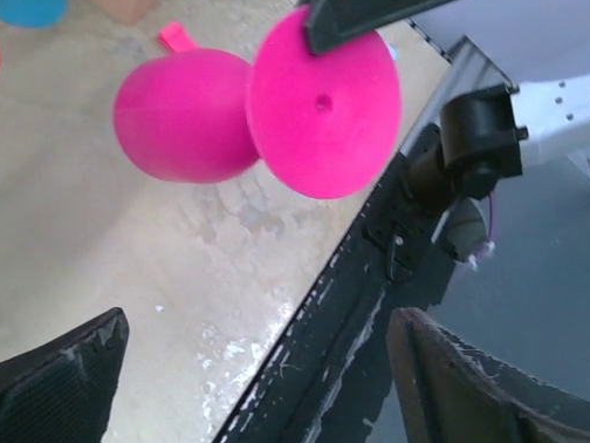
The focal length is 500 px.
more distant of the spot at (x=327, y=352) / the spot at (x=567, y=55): spot at (x=567, y=55)
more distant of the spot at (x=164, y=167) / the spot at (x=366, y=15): spot at (x=164, y=167)
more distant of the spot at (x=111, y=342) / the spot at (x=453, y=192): spot at (x=453, y=192)
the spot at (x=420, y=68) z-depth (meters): 0.67
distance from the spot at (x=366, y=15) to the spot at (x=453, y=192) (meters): 0.34
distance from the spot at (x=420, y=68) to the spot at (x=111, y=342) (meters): 0.63
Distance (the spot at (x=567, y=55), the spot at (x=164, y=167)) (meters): 0.62
